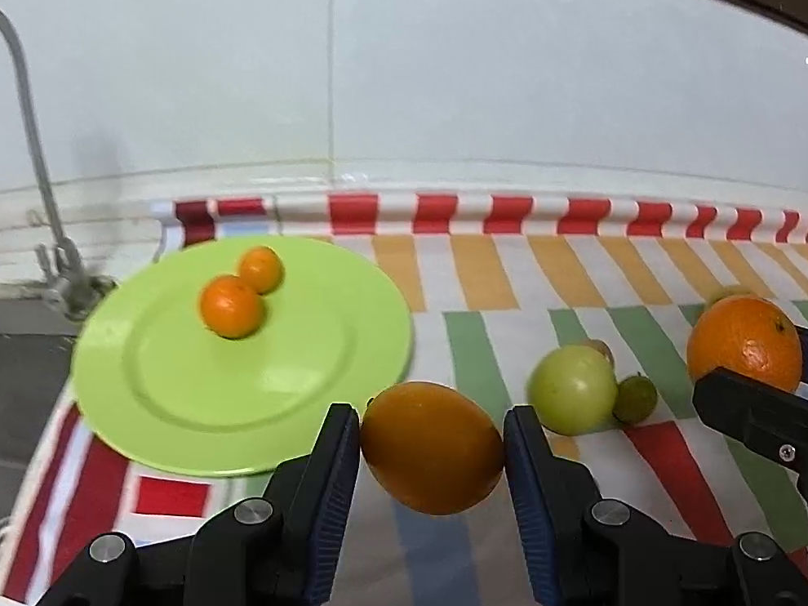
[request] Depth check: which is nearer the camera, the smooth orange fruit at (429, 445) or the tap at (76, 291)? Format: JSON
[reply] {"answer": "smooth orange fruit"}
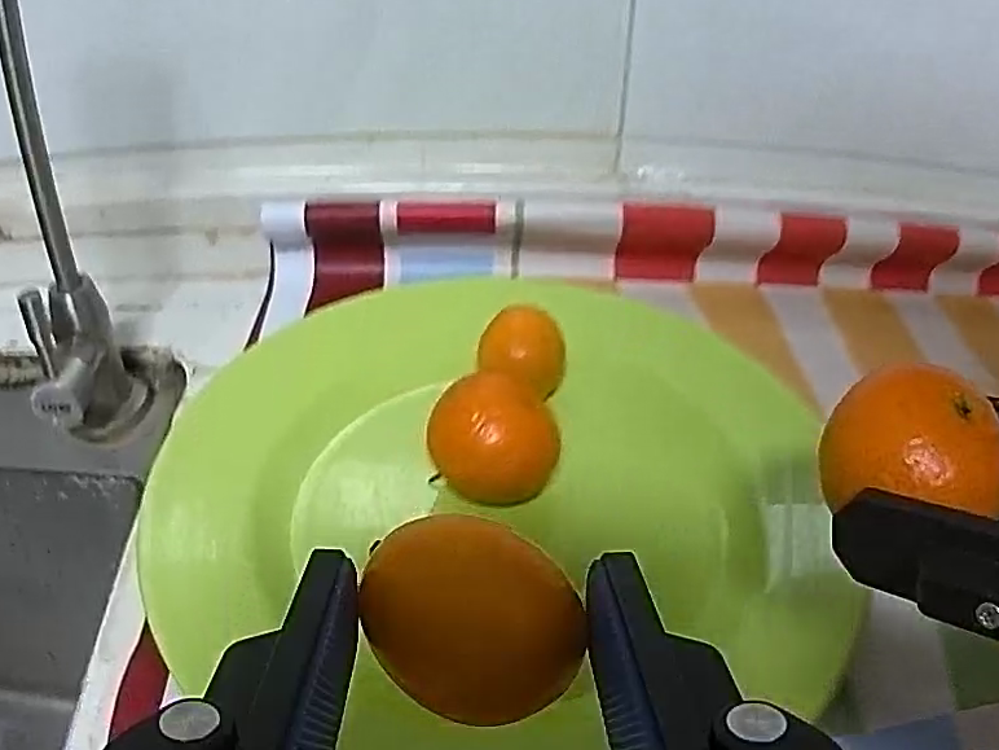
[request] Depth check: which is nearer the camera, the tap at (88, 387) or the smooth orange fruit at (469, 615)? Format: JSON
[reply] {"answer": "smooth orange fruit"}
